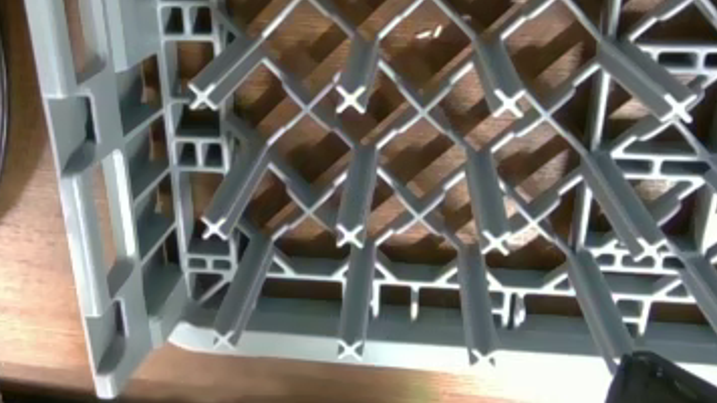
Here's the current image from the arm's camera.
Prompt: Depth to the point at <389, 295>, please.
Response: Approx. 35.9 centimetres

Prompt: Depth to the point at <403, 162>, please.
Response: Approx. 33.3 centimetres

Prompt: Depth to the point at <387, 397>, please.
Response: Approx. 39.4 centimetres

Prompt: Depth to the point at <572, 333>, please.
Response: Approx. 35.1 centimetres

Prompt: Depth to the point at <695, 180>, please.
Response: Approx. 30.6 centimetres

Prompt: Depth to the point at <19, 166>, please.
Response: Approx. 34.8 centimetres

Prompt: Depth of the point at <635, 45> from the viewer?
Response: Approx. 27.6 centimetres

